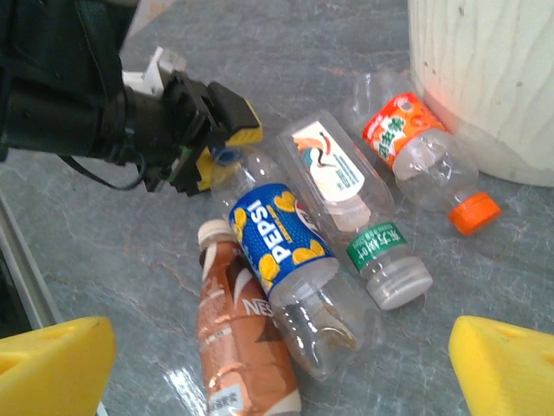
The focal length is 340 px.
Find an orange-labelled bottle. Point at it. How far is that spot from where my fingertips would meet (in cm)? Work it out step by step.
Where the fingertips would meet: pixel (281, 332), depth: about 9.3 cm
Orange-labelled bottle: pixel (404, 139), depth: about 24.8 cm
Forward = object depth - fingertip depth = 24.8 - 9.3 = 15.5 cm
Right of the fingertips: about 9.1 cm
Down from the fingertips: about -8.4 cm
Distance = sqrt(forward^2 + right^2 + down^2) = sqrt(15.5^2 + 9.1^2 + (-8.4)^2) = 19.8 cm
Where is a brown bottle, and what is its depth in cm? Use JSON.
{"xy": [235, 341], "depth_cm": 21.2}
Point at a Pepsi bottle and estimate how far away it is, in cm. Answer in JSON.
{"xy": [278, 240], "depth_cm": 23.8}
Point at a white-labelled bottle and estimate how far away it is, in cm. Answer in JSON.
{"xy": [333, 178], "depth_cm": 24.8}
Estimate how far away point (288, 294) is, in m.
0.23
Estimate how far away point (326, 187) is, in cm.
24.7
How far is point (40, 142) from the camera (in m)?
0.21
